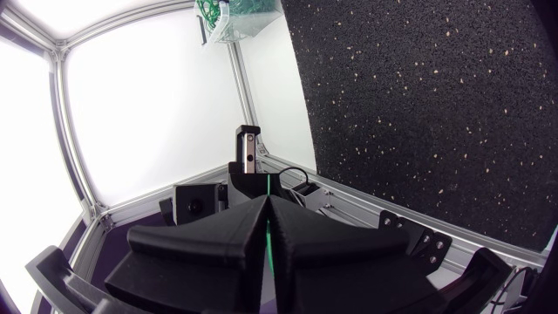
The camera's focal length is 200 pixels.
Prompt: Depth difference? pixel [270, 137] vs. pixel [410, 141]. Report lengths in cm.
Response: 48.3

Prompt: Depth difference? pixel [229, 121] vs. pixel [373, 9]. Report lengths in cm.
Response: 56.1

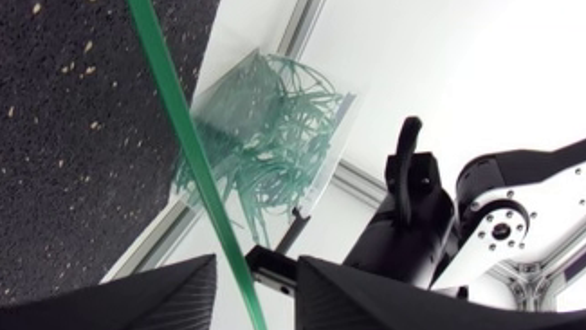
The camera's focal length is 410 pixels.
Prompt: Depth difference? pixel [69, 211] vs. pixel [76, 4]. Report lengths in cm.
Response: 10.6

